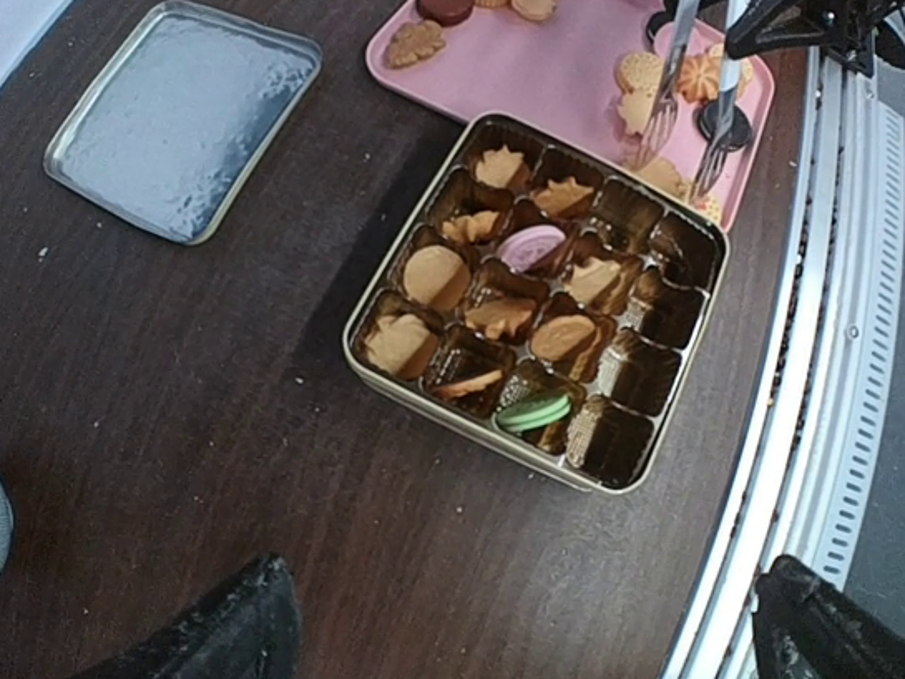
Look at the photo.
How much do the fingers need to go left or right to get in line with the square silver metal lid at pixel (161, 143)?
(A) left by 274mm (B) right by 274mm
(A) left by 274mm
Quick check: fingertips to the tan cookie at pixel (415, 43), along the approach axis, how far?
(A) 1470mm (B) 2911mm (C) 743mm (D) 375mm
(D) 375mm
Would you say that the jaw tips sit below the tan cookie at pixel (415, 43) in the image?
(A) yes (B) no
(A) yes
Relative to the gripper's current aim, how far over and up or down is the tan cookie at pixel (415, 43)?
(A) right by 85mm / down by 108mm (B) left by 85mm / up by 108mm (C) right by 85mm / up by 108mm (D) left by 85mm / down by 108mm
(B) left by 85mm / up by 108mm
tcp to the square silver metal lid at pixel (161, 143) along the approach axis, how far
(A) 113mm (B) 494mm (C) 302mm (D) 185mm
(C) 302mm
